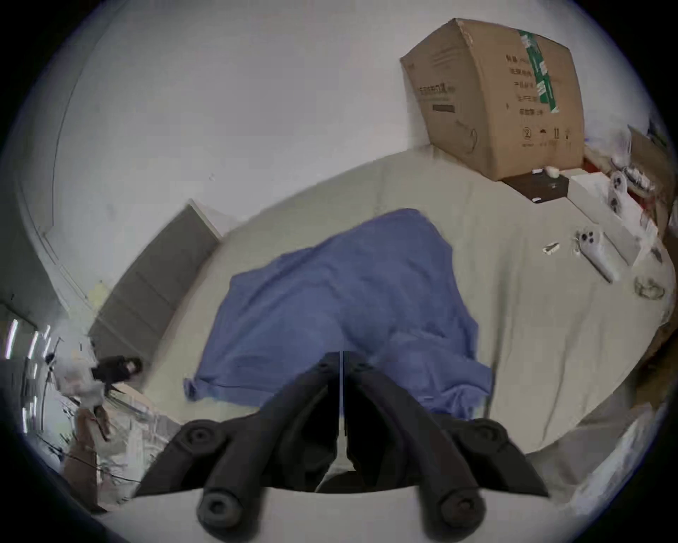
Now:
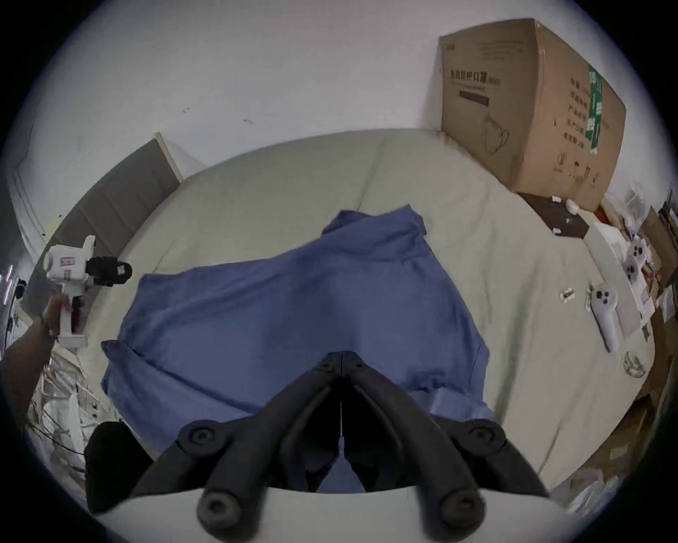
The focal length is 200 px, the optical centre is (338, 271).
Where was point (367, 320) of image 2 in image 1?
[389, 297]
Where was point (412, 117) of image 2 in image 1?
[404, 140]
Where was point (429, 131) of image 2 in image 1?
[420, 148]
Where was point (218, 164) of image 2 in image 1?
[251, 217]
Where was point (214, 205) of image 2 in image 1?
[262, 250]
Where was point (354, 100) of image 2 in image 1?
[350, 139]
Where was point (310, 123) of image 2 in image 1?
[321, 168]
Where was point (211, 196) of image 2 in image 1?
[256, 244]
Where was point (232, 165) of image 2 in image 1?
[265, 217]
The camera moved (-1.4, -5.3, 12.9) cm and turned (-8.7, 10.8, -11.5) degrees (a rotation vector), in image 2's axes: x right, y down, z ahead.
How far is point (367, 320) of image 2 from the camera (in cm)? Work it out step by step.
Same point in image 1: (389, 297)
Lens distortion: small
With the camera's turn undone = (389, 297) rotated by (8.7, -10.8, 11.5) degrees = (347, 272)
Disparity in y = 272 - 320 = -48 px
Pixels from centre = 272 - 271 = 1 px
Depth = (focal length * move down - pixels from centre * move ahead) / disparity = (200 * (-5.3) - 1 * 12.9) / (-48) = (-1060 - 12.9) / (-48) = -1072.9 / (-48) = 22.4 cm
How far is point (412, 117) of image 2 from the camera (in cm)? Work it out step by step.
Same point in image 1: (404, 140)
Lens distortion: too large to triangulate
Estimated depth ~ 72.2 cm
